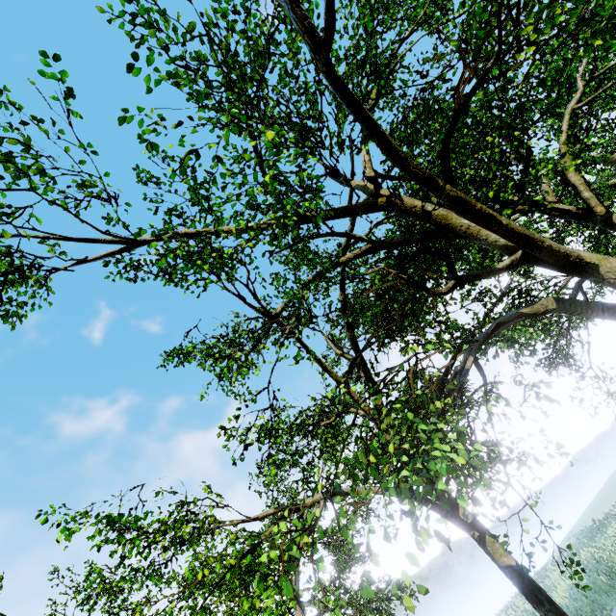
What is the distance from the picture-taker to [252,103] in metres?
7.34

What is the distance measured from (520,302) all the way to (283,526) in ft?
34.3

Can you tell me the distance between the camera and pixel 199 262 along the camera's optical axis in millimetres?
6574

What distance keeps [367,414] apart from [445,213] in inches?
317

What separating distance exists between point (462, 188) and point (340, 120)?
445cm

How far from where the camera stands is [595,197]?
8703 mm

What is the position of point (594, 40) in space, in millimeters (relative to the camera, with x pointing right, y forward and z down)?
(4746, 5105, -4427)

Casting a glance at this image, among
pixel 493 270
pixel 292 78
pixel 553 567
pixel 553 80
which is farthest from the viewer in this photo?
pixel 553 567

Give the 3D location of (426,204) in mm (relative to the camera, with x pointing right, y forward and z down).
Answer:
(2822, 7312, -2457)

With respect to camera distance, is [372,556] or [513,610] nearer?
[372,556]

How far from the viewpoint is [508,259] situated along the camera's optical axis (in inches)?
236

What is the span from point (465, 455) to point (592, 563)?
92.4ft

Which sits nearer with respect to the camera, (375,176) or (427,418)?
(427,418)

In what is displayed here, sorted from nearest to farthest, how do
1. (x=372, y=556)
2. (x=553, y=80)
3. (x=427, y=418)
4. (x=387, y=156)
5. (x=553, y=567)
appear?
(x=372, y=556) < (x=387, y=156) < (x=427, y=418) < (x=553, y=80) < (x=553, y=567)

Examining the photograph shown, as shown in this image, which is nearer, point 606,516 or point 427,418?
point 427,418

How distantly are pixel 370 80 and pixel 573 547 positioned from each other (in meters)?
47.5

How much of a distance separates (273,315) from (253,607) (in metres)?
15.8

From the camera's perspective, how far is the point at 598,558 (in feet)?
71.1

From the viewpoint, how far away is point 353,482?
7.06m

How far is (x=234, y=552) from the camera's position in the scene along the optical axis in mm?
6965

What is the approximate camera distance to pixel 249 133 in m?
7.81

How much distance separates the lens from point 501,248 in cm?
631

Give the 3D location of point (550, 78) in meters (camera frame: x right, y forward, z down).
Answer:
(6.34, 8.07, -6.01)
